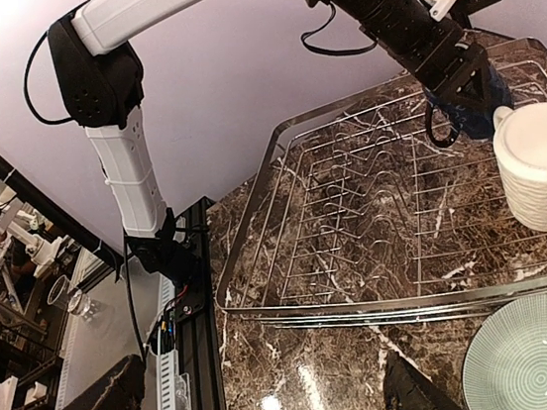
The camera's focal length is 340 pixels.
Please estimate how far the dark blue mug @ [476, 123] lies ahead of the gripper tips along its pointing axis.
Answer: 25.9 cm.
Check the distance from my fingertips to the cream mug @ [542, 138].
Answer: 29.1 cm.
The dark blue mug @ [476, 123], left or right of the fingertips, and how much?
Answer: Right: 22.9 cm.
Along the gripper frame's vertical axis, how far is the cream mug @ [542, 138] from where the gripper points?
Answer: Up: 4.5 cm.
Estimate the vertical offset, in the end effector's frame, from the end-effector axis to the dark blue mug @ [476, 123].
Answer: Up: 3.3 cm.
